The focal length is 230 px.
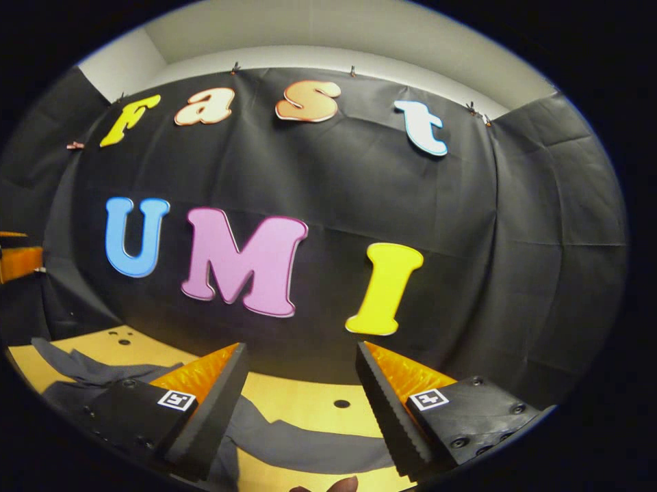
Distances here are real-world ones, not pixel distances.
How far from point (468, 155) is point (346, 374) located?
0.993 meters

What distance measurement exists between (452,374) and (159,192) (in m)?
1.178

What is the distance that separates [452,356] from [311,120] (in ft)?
3.298

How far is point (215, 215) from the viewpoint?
1.796ft

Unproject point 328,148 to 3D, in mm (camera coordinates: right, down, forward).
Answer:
(9, -325, 592)

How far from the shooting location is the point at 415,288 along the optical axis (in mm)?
594

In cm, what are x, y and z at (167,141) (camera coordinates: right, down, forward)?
(-55.6, -43.8, 54.3)

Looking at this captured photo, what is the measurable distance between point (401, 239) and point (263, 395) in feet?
2.209

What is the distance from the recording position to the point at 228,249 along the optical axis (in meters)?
0.553

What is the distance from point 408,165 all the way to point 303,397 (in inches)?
34.88

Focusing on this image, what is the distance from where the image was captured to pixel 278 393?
53.2 centimetres

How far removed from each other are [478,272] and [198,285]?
0.884 metres

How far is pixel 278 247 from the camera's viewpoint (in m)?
0.563

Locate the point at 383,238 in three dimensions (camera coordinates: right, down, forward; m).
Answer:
(0.152, -0.023, 0.589)

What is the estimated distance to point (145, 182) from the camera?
0.526m

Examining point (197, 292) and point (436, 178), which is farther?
point (436, 178)

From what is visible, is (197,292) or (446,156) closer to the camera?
(197,292)

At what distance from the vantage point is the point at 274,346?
59.6 centimetres

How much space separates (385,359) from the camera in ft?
0.360

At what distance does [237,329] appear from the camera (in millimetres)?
581
